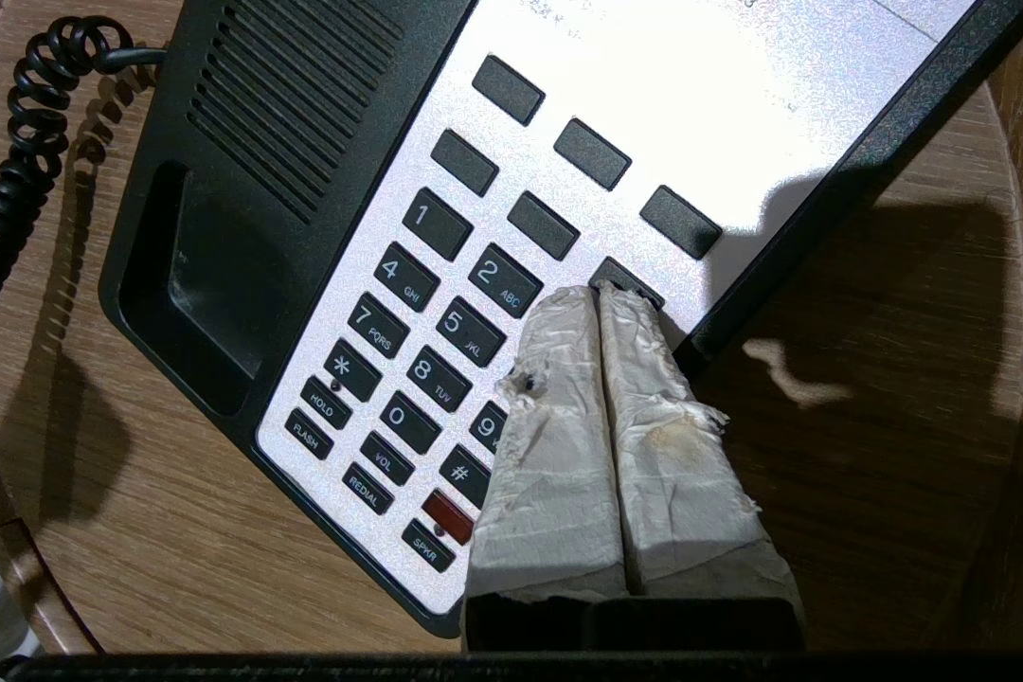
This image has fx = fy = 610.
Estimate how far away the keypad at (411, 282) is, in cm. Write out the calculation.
Real size ~ 1.4 cm
Opposite edges: (383, 257), (429, 298)
Size in pixels = sqrt((429 - 383)**2 + (298 - 257)**2) = 62 px
Distance from the camera = focal length * real size / size in pixels = 610 * 1.4 / 62 = 13.8 cm
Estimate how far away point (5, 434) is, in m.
0.246
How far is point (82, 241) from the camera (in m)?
0.214
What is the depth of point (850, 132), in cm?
10.0
